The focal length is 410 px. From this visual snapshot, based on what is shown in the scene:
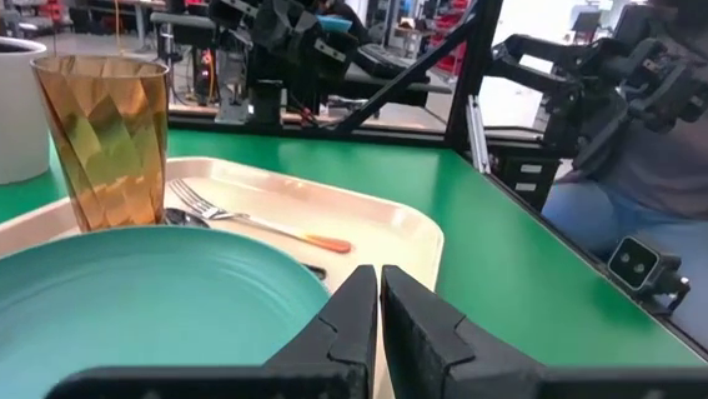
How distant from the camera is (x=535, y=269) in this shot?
0.410 meters

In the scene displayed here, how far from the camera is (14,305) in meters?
0.242

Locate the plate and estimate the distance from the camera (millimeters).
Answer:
(115,320), 248 millimeters

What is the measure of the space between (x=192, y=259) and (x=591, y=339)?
1.059 ft

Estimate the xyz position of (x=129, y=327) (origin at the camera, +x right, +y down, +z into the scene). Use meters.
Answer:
(-0.141, 0.080, 0.246)

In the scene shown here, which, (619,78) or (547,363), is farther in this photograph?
(619,78)

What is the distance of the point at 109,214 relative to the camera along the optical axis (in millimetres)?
319

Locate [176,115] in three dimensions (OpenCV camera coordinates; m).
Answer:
(-0.300, -0.141, 0.675)

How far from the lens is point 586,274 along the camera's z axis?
0.418 metres

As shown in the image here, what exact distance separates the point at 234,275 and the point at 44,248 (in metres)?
0.134

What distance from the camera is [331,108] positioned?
76.5 cm

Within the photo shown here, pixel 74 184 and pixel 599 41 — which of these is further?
pixel 599 41

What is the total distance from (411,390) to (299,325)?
18.9 centimetres

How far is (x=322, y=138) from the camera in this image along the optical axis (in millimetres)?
705

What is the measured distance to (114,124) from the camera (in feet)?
0.967

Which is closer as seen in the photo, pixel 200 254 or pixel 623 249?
pixel 200 254

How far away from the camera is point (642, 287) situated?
1.272ft

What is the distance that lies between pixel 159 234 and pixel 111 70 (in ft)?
0.453
